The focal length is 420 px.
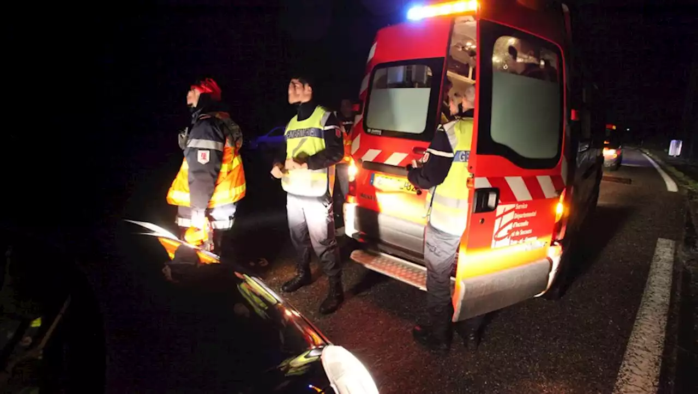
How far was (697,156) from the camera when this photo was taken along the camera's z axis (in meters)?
23.5

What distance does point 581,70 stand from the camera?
12.2ft

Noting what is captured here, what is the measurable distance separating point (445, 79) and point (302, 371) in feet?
9.08

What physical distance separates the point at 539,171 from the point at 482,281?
34.5 inches

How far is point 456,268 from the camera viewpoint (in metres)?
3.16

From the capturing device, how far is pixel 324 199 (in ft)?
11.8

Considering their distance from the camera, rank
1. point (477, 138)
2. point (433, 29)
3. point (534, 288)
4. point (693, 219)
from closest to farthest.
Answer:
point (477, 138) < point (534, 288) < point (433, 29) < point (693, 219)

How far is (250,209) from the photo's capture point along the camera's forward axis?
23.9 feet

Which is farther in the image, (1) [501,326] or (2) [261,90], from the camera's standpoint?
(2) [261,90]

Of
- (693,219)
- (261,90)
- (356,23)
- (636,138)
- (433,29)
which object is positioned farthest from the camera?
(636,138)

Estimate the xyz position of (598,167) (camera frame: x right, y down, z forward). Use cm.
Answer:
(367, -44, 620)

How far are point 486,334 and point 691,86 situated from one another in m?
31.9

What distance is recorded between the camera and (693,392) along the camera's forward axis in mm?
2668

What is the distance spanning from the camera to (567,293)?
4.14 metres

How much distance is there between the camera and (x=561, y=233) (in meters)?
3.37

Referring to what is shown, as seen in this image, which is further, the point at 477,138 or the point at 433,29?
the point at 433,29

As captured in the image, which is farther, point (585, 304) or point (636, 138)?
point (636, 138)

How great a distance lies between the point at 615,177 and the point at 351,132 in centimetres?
1145

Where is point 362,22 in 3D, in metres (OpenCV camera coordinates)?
(1.26, -15.91, 38.34)

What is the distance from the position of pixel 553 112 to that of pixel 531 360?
176 cm

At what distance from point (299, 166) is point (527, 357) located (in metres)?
2.21

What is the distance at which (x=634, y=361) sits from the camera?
2.96m

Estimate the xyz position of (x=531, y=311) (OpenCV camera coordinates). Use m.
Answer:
(1.59, 1.00, 3.68)
